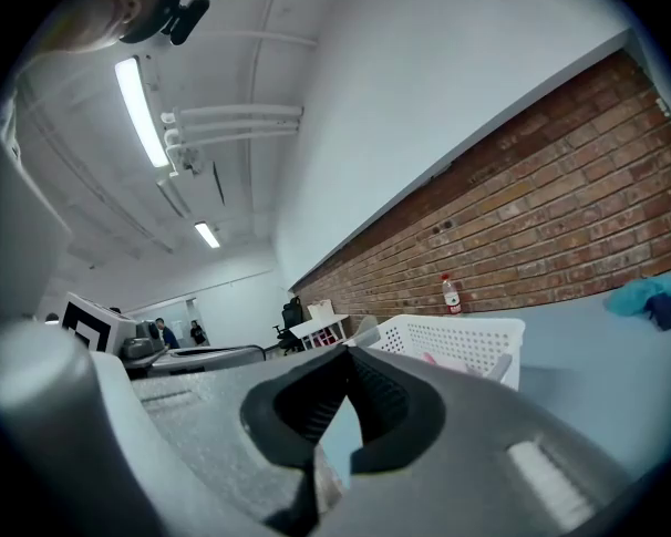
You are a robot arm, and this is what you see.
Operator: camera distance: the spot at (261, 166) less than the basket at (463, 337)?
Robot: no
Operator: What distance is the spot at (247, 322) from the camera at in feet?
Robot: about 12.8 feet
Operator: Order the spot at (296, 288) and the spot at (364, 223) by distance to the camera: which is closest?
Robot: the spot at (364, 223)
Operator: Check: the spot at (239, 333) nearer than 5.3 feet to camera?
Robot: no
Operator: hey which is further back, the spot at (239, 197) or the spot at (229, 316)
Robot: the spot at (229, 316)
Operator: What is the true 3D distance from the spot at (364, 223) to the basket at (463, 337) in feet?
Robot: about 2.8 feet
